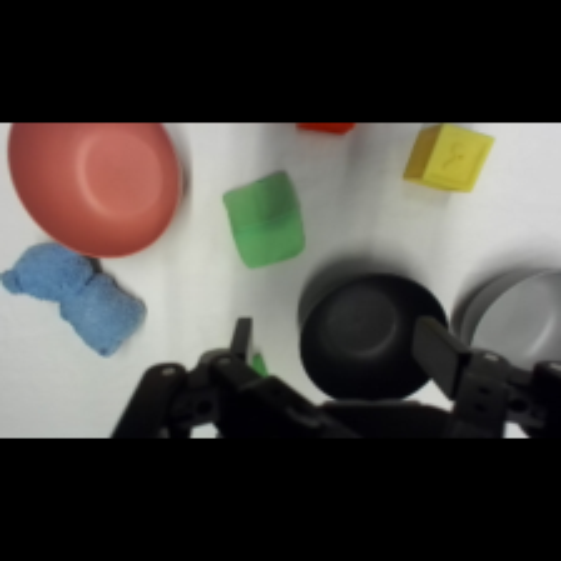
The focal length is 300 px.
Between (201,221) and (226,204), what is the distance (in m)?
0.05

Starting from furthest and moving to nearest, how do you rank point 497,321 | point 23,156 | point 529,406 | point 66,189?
point 497,321
point 66,189
point 23,156
point 529,406

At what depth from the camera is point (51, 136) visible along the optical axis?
13.08 inches

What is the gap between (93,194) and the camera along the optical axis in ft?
1.22

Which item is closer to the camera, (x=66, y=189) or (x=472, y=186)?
(x=472, y=186)

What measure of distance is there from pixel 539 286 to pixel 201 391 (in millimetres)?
467

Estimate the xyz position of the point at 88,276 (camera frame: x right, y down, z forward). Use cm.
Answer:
(-23.4, -0.9, 36.8)

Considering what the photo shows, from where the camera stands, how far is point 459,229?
0.38 m

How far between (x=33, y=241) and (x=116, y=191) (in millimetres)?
133

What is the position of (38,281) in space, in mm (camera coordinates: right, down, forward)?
(-270, -3, 336)

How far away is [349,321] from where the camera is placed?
0.42 meters

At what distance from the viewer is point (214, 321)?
424 millimetres

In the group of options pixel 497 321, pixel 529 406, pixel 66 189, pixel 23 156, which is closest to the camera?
pixel 529 406

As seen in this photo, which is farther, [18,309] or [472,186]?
[18,309]

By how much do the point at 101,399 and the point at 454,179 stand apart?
0.56 metres

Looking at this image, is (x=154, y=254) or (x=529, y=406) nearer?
(x=529, y=406)

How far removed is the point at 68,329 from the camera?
16.90 inches

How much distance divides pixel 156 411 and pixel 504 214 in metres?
0.45

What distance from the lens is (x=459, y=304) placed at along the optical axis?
41.3 cm

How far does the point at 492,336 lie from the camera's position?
1.382 ft

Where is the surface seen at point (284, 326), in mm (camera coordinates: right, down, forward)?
(4, 60, 426)

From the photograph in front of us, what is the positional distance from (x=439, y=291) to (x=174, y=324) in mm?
367

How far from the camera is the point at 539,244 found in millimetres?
387
